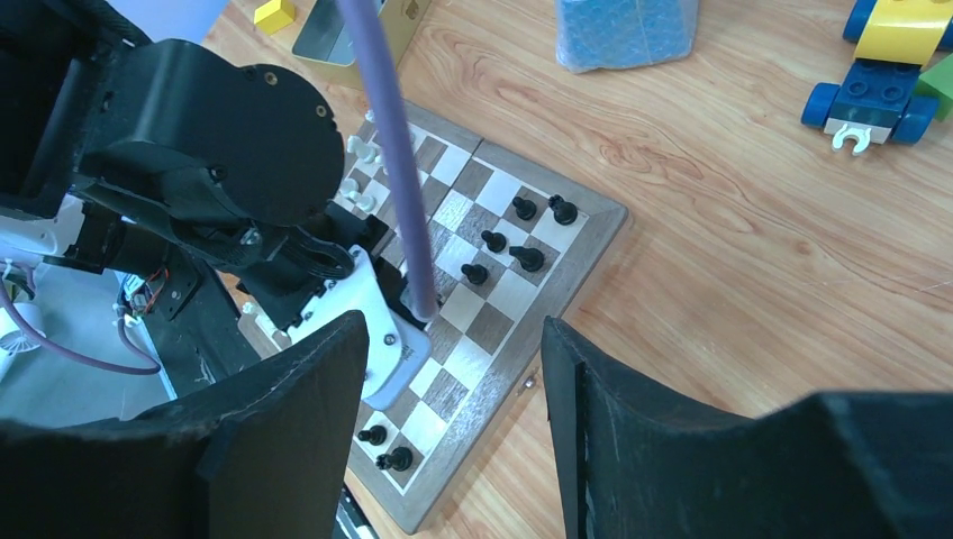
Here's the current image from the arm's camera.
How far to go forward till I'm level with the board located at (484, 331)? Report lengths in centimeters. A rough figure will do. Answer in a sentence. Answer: Projected onto the approach axis, the distance from the fingertips to the board located at (484, 331) comes to 12 cm.
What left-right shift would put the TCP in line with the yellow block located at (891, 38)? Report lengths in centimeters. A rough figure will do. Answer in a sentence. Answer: To be in line with the yellow block located at (891, 38), the fingertips should slide 22 cm right.
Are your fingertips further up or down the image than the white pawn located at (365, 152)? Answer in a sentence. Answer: The fingertips are further down in the image.
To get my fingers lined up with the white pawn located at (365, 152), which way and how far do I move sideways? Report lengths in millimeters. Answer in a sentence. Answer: In the left-right direction, the white pawn located at (365, 152) is displaced from the claw by 98 mm left.
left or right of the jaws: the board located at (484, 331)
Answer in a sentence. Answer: From the hand's current position, the board located at (484, 331) is to the right.
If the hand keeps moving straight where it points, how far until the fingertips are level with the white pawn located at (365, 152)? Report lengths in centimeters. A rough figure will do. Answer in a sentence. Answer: The white pawn located at (365, 152) lies ahead of the gripper tips, along the gripper axis, by 30 cm.
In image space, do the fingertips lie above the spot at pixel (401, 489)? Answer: Yes.
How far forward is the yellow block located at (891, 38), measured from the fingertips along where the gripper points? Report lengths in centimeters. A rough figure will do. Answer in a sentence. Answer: Depth-wise, along the approach, the yellow block located at (891, 38) lies in front of the fingers by 17 cm.
